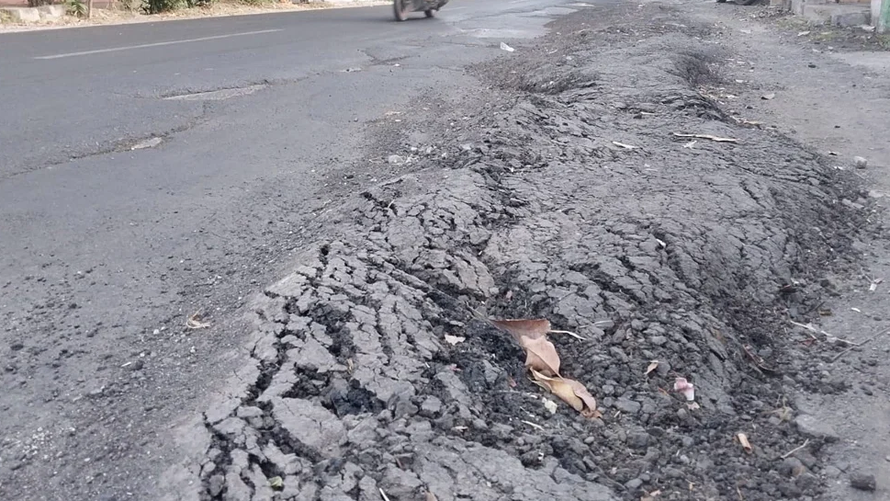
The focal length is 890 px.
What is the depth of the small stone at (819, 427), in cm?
213.7
